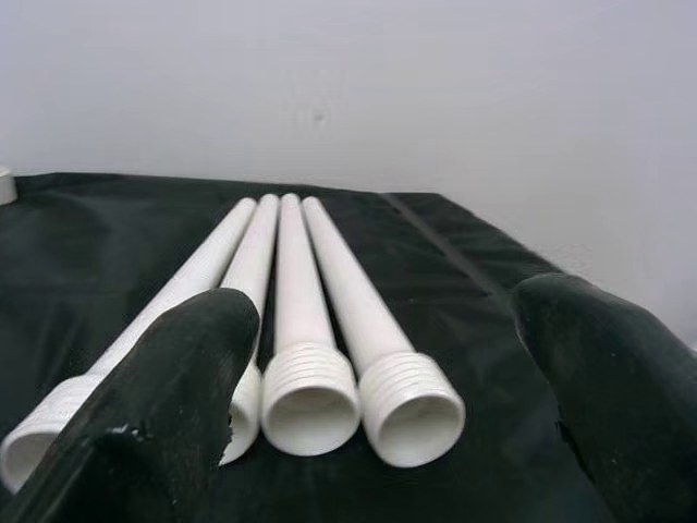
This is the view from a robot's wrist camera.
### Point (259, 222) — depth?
44.4 cm

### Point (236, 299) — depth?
9.2 cm

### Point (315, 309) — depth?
26.9 cm

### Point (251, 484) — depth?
17.9 cm

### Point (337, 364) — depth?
21.2 cm

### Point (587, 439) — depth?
7.3 cm

